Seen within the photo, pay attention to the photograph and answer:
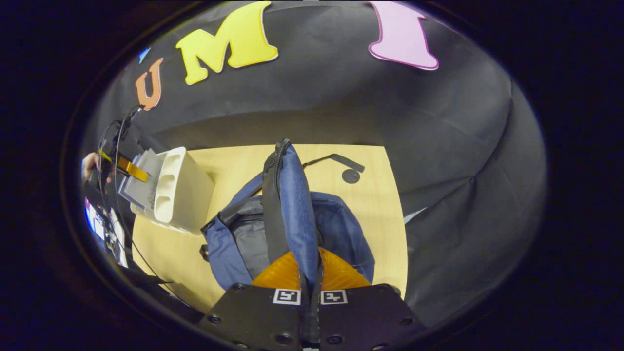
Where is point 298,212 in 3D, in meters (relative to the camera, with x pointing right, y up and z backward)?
(-0.007, -0.017, -0.113)

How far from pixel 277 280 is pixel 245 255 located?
334 mm

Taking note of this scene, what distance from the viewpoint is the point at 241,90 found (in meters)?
0.343

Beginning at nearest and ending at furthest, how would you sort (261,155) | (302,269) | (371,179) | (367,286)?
(367,286) → (302,269) → (371,179) → (261,155)

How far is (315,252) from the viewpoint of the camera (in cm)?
10.9

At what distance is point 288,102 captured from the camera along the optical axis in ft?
1.230

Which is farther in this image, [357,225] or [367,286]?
[357,225]

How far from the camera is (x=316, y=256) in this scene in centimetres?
10.8

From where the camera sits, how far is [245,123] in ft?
1.494

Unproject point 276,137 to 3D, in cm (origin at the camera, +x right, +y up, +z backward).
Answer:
(-11.2, 20.9, -52.6)

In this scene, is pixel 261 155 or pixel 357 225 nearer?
pixel 357 225

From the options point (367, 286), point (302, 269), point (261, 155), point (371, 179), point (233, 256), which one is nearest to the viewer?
point (367, 286)

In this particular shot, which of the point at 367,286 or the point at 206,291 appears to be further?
the point at 206,291

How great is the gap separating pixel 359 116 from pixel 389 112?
93 millimetres

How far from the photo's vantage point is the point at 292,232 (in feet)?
0.358

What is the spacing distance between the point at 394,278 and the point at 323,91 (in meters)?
0.566

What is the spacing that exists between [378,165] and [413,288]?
0.895 meters

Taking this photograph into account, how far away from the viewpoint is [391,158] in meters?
0.530

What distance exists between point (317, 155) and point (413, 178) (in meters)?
0.408

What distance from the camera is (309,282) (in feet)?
0.292

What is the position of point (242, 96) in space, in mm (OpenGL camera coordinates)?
(-190, 306, -360)

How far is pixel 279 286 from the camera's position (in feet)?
0.257

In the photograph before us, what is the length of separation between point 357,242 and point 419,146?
1.394 feet
